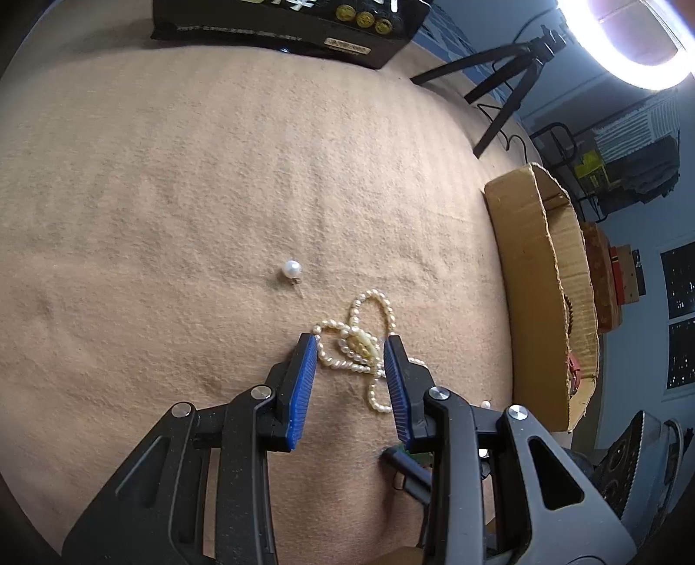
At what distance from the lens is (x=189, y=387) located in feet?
0.314

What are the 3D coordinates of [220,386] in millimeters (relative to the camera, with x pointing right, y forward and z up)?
(-57, 103, -50)

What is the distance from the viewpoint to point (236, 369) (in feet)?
0.355

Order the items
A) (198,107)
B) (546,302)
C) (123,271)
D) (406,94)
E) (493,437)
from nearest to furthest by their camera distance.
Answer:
(493,437), (123,271), (198,107), (546,302), (406,94)

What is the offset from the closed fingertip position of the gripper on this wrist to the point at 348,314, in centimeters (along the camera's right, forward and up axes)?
(0.0, 1.1, 1.3)

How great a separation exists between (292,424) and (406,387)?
0.039m

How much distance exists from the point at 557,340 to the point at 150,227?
28.2 centimetres

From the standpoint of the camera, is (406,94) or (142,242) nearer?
(142,242)

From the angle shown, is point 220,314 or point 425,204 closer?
point 220,314

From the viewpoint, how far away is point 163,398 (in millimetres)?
88

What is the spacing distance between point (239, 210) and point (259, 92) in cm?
9.5

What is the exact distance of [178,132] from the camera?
0.114 m

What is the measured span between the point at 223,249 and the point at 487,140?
30.9 cm

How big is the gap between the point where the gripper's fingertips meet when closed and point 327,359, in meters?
0.013

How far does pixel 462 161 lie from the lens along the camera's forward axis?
24.4 cm

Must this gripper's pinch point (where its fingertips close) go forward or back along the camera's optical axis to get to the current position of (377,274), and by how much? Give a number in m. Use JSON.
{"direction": "forward", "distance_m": 0.026}

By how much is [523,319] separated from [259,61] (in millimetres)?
311

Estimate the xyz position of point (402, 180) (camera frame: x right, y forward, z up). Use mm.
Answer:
(40, 186, 69)

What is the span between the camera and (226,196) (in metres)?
0.123

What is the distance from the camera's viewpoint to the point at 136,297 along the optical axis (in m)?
0.092

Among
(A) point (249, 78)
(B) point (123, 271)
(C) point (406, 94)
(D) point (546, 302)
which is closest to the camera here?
(B) point (123, 271)

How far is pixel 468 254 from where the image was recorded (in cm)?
20.5

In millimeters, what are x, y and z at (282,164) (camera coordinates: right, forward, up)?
(-38, 142, 63)

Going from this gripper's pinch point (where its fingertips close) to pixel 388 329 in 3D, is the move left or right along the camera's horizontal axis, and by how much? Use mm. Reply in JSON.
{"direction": "right", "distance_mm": 23}

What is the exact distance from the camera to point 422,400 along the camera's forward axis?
75 mm

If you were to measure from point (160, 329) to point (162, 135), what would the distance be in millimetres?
106

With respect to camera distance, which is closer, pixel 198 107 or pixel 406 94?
pixel 198 107
